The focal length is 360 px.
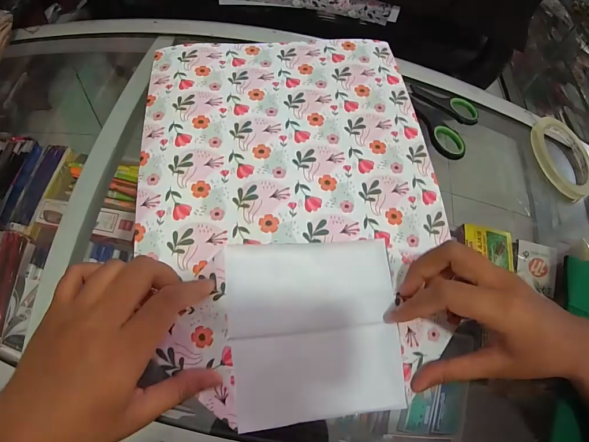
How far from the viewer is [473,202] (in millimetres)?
1634

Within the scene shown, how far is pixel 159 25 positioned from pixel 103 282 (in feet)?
0.949

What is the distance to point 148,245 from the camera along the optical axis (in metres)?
0.220

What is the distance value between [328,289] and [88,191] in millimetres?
189

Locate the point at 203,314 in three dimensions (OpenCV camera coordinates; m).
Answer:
(-0.055, 0.056, 0.206)

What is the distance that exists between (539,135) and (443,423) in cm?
36.5

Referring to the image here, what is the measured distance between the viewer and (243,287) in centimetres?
21.8

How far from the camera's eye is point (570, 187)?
11.58 inches

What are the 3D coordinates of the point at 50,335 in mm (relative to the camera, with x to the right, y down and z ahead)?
(-120, 54, 138)

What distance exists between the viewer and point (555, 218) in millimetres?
1439

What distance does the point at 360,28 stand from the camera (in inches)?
66.44

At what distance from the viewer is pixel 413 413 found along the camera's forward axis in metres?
0.378

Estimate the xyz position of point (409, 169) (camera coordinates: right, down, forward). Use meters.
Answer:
(0.089, -0.041, 0.266)

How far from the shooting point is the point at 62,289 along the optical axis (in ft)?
0.529

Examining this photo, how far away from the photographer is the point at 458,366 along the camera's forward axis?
19.1 centimetres

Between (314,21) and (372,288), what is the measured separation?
1.681 meters
